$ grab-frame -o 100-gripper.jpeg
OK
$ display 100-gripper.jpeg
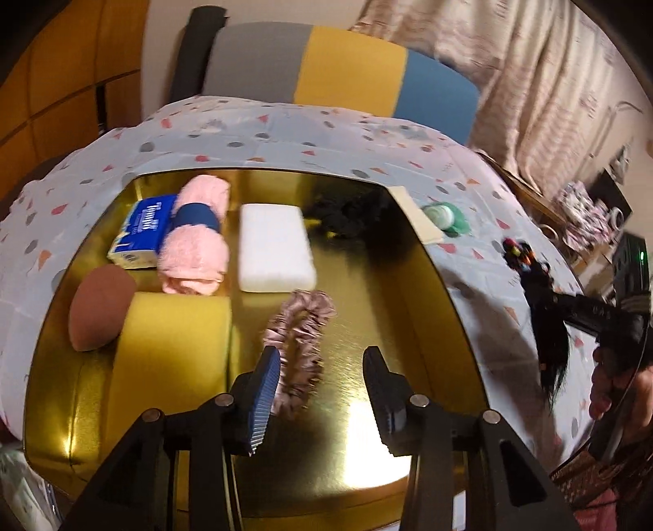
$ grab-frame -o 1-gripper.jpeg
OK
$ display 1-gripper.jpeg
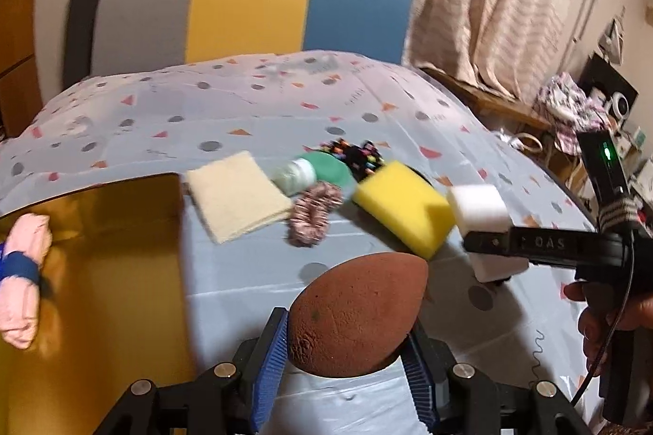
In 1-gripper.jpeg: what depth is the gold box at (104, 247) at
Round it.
Roughly 21 cm from the viewpoint.
